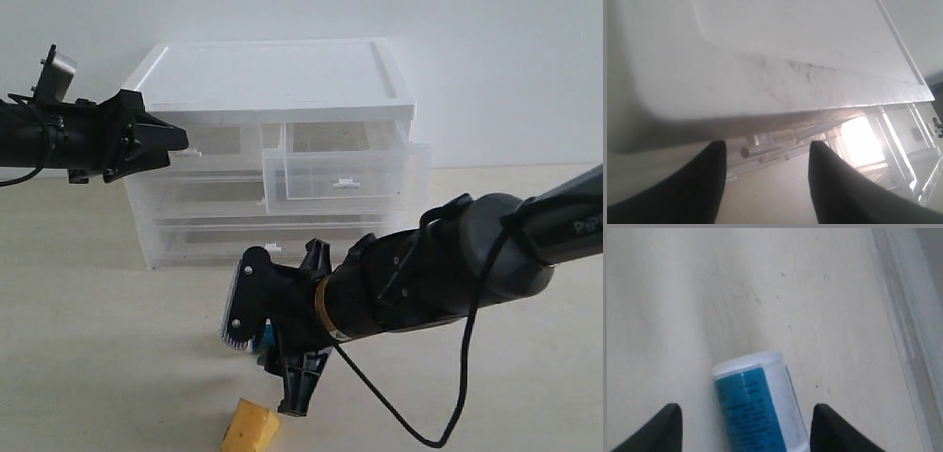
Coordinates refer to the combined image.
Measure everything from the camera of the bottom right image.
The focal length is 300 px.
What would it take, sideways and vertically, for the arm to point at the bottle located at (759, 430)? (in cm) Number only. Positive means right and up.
[0.4, -0.7]
